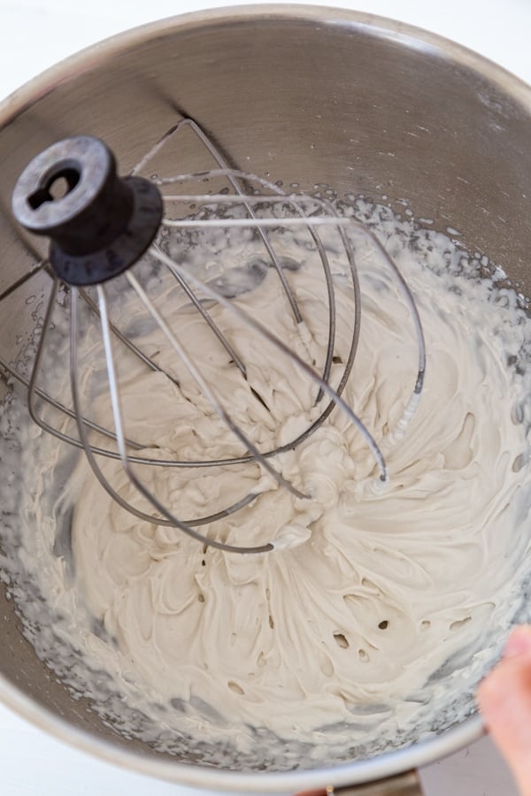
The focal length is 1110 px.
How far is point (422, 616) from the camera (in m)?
0.505
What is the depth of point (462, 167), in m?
0.502
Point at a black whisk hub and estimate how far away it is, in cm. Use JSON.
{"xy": [86, 210], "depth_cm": 34.1}
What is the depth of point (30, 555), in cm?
50.7
